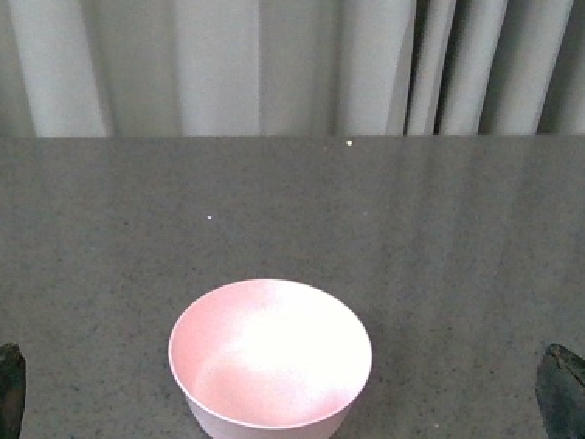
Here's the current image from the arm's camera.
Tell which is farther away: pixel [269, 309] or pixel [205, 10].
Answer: pixel [205, 10]
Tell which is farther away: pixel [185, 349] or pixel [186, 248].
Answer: pixel [186, 248]
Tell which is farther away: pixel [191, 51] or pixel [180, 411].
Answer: pixel [191, 51]
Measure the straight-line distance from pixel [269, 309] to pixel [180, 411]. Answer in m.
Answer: approx. 0.09 metres
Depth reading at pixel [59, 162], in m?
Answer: approx. 0.65 metres
